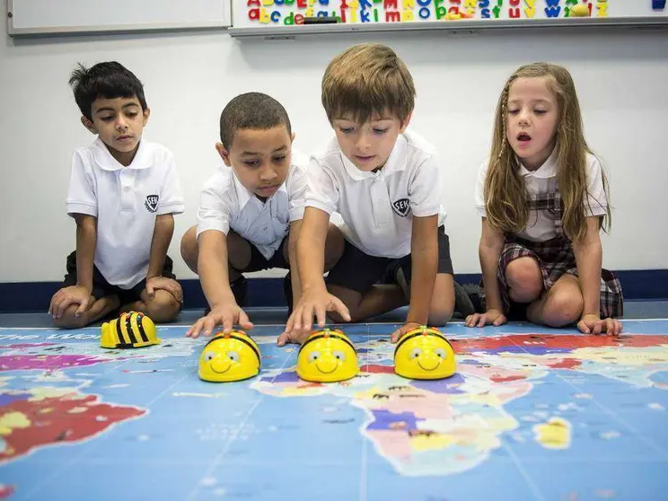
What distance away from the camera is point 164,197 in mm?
1850

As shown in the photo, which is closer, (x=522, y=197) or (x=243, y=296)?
(x=522, y=197)

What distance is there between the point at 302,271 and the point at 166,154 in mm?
881

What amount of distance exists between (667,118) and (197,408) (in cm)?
205

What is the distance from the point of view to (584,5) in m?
2.03

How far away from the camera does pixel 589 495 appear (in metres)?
0.55

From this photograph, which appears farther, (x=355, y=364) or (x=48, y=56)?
(x=48, y=56)

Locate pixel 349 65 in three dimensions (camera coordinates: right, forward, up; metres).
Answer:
(0.03, 1.20, 0.38)

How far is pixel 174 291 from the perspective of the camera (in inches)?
71.7

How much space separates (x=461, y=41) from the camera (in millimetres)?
2121

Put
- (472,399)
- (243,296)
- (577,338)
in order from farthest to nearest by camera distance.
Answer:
(243,296) > (577,338) > (472,399)

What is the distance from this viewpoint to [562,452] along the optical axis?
0.65 metres

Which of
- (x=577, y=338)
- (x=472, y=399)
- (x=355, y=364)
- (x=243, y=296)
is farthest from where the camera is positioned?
(x=243, y=296)

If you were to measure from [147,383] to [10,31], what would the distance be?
5.90 ft

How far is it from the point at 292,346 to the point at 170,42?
140cm

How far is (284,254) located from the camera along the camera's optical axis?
5.78ft

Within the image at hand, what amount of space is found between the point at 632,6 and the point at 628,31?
0.09 m

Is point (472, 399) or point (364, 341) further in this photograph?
point (364, 341)

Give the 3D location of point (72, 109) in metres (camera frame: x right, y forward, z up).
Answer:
(-1.00, 2.22, 0.53)

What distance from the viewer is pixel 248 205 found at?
5.08 feet

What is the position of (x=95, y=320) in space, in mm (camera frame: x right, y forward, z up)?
(-746, 1827, -218)

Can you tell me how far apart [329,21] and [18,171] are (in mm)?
1311

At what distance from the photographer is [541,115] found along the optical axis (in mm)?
1500
